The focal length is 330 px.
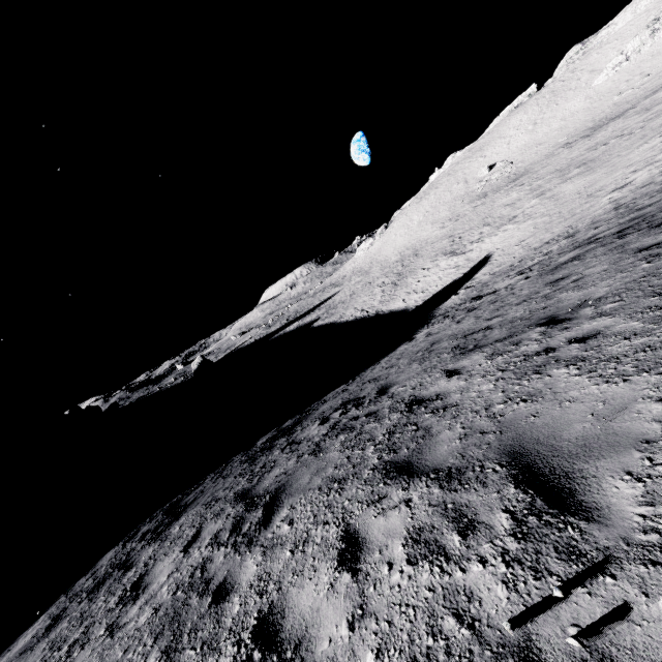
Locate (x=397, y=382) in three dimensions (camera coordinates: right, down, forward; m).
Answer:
(1.74, 1.33, 8.62)

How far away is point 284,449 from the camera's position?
8.68m

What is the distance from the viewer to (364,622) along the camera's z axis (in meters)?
2.57

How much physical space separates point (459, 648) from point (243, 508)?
15.9 feet

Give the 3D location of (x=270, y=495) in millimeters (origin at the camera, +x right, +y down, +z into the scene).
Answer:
(-1070, 2919, 5855)

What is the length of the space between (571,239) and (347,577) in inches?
707

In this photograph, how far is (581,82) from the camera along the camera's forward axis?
5359 cm

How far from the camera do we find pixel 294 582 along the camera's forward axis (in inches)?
136

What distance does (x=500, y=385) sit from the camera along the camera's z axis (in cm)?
483

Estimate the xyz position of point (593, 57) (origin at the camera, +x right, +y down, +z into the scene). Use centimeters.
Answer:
(4409, -4600, 5566)

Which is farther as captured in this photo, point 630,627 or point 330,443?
point 330,443

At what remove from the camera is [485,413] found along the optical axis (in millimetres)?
4340

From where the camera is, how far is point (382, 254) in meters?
75.5

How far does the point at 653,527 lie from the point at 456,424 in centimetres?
254

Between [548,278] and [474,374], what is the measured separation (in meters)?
6.43

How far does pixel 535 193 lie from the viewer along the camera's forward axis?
35.0 m

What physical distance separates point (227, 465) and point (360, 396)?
16.9ft

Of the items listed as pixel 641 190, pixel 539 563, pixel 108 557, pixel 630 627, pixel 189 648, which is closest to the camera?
pixel 630 627

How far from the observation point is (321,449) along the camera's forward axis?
6816 mm

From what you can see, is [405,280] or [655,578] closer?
[655,578]

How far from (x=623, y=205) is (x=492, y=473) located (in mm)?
17736

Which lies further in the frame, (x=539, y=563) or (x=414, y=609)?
(x=414, y=609)

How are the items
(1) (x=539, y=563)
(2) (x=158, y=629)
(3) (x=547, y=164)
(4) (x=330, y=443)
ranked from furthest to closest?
(3) (x=547, y=164), (4) (x=330, y=443), (2) (x=158, y=629), (1) (x=539, y=563)
